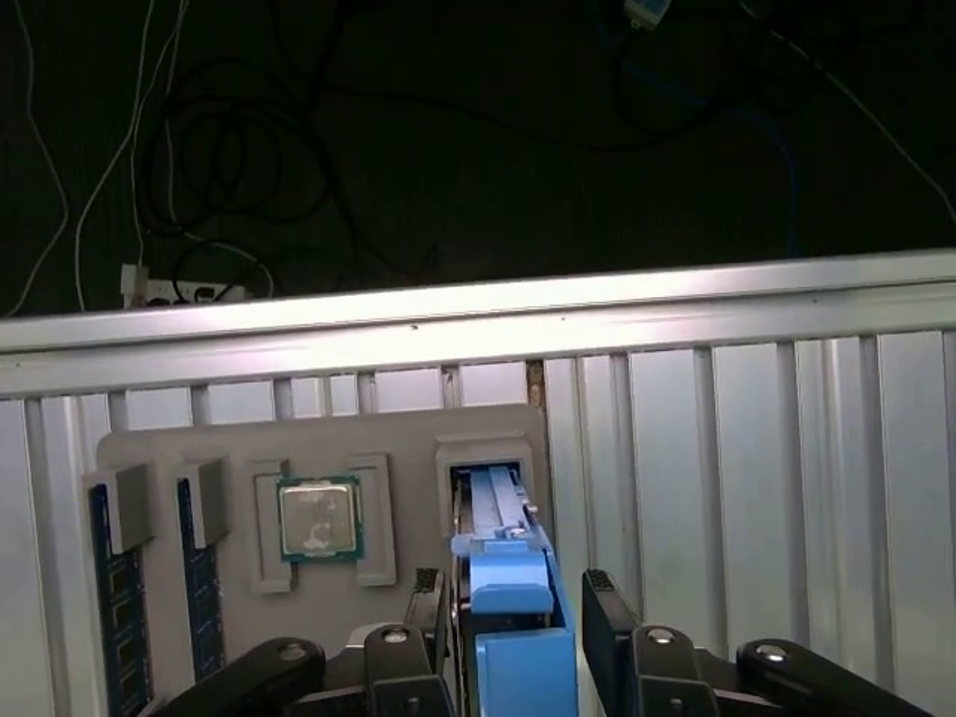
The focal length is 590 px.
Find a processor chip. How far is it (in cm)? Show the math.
Location: (320, 511)
Opposite edges: (318, 478), (321, 560)
Size in the image = sqrt((321 - 318)**2 + (560 - 478)**2) = 82 px
Physical size ~ 3.7 cm
Depth = focal length * physical size / size in the image = 590 * 3.7 / 82 = 26.6 cm
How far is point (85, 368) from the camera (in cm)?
27.7
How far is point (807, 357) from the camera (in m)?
0.279
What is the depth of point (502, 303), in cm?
27.6
